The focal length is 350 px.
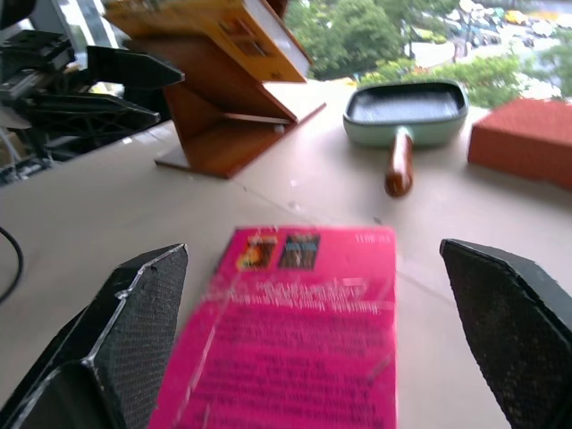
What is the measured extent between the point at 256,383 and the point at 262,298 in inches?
2.44

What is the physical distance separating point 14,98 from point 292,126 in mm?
423

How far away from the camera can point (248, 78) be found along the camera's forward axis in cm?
46.6

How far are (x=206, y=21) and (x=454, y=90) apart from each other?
1.121ft

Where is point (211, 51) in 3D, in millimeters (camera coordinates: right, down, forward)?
(-84, -195, 417)

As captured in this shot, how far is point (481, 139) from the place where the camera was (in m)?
0.388

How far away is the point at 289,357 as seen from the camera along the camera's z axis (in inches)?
8.15

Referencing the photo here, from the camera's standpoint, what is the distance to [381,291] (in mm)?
233

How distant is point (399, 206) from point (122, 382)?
338 millimetres

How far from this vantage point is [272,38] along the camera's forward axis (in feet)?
1.213

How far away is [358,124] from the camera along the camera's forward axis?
451 mm

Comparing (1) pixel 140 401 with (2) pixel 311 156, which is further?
(2) pixel 311 156

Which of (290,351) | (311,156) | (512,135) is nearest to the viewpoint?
(290,351)

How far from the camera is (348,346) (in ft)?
0.674

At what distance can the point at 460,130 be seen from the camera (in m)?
0.433

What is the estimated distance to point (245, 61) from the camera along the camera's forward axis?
42.0cm

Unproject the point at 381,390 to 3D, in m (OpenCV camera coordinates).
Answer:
(0.052, 0.092, 0.182)

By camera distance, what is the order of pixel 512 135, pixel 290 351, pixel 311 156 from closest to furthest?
pixel 290 351 < pixel 512 135 < pixel 311 156

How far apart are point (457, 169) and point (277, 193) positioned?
214 millimetres

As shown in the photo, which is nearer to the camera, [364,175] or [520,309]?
[520,309]

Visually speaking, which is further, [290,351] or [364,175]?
[364,175]

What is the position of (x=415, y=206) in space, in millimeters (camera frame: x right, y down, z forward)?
(137, -8, 359)

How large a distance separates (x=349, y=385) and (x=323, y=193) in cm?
25.3
